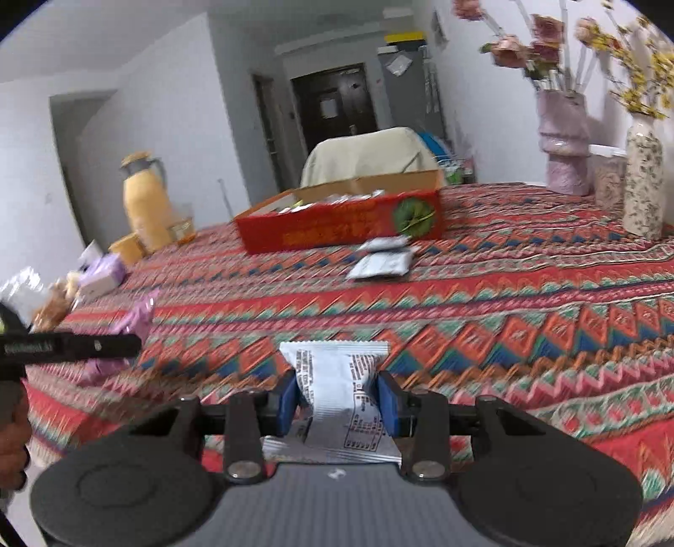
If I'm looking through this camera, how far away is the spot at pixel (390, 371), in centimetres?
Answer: About 20.6 cm.
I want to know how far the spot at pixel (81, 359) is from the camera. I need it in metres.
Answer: Looks like 0.143 m.
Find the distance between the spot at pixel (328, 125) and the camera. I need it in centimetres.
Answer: I'd say 425.1 cm.
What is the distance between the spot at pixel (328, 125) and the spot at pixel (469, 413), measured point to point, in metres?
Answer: Around 5.009 m.
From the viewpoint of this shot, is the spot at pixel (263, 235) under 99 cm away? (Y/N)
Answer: Y
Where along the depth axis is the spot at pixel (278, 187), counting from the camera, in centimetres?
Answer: 355.1 cm from the camera.
